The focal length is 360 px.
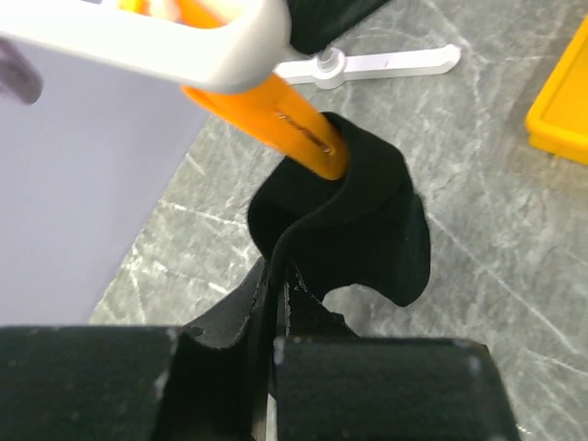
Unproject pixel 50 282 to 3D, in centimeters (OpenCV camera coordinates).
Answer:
(-35.0, 8.6, 51.3)

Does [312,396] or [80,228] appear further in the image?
[80,228]

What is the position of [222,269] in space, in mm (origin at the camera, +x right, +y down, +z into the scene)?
(-103, 69, 533)

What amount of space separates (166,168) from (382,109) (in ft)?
1.181

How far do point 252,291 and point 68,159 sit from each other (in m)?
0.476

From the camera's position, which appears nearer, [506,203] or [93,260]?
[506,203]

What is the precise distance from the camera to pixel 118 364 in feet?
0.105

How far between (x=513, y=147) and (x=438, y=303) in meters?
0.222

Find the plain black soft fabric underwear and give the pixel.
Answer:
(368, 239)

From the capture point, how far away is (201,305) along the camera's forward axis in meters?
0.526

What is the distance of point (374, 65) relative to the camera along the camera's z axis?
533mm

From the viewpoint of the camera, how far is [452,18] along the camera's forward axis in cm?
53.7

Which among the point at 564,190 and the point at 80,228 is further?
the point at 80,228

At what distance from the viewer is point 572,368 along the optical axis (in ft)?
1.217

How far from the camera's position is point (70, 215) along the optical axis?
0.501m

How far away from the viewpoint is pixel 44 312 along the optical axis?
0.524 m

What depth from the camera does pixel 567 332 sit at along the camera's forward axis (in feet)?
1.252

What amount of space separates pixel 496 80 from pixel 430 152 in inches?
5.37
